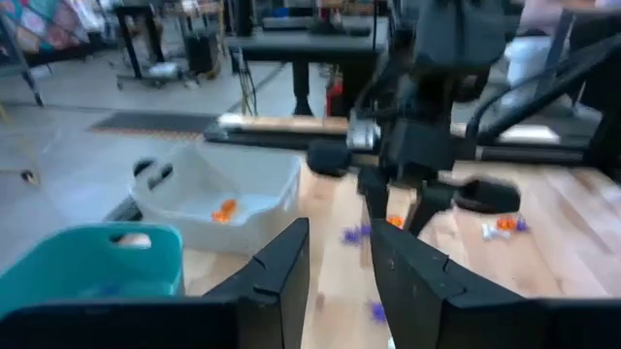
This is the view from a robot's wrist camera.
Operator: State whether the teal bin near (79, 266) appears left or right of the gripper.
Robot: left
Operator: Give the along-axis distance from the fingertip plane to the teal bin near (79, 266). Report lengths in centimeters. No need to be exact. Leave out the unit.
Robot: 18
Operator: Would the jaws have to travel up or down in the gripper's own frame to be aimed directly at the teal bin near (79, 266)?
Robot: down
